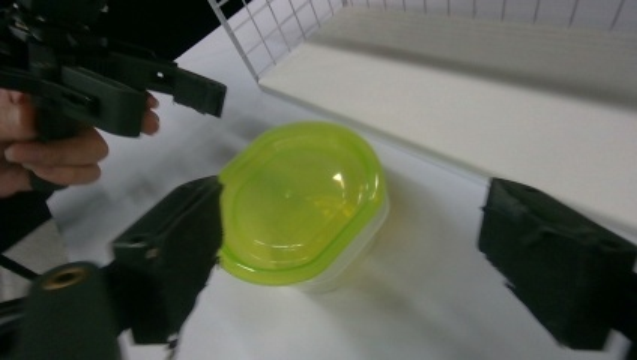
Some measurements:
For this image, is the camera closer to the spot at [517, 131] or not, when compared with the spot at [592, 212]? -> No.
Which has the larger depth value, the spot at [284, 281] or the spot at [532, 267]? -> The spot at [284, 281], by depth.
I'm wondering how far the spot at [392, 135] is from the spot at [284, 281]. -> Around 14.5 centimeters.
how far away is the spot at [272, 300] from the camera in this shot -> Depth: 21.1 centimeters.
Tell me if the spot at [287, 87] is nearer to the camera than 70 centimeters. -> Yes.
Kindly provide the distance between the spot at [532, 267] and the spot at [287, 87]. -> 29.1 centimeters
